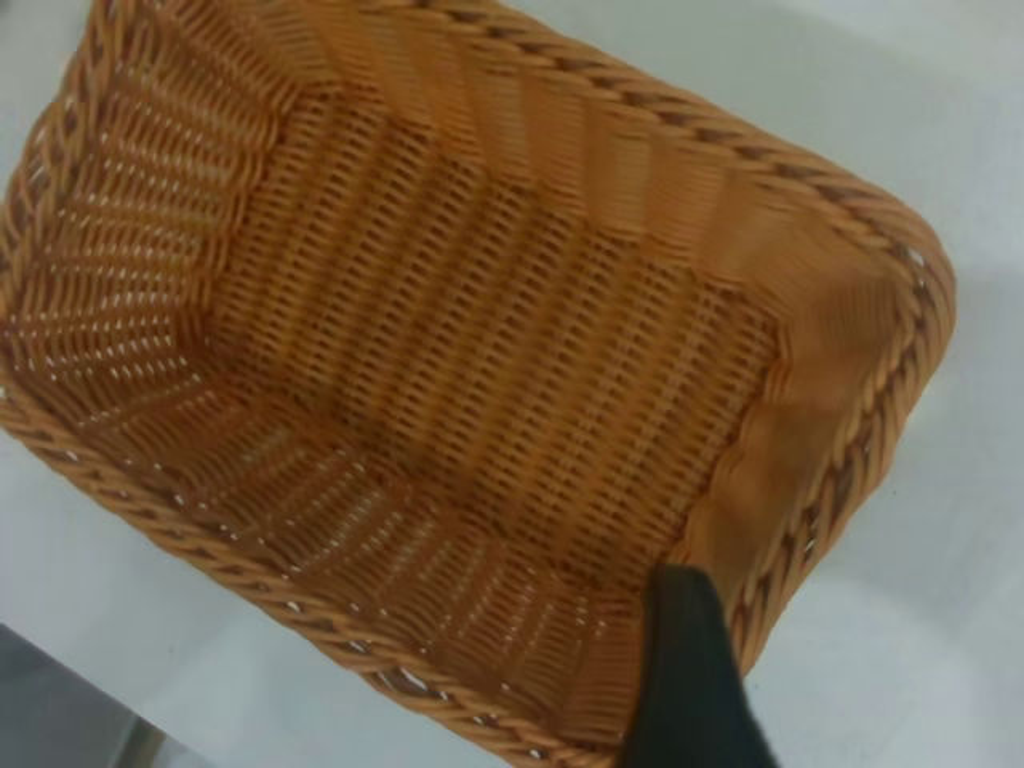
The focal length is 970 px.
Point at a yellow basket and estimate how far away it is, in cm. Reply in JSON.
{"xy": [480, 354], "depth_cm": 38.1}
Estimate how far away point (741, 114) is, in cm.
36.2
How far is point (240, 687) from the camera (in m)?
0.426
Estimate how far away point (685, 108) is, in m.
0.286
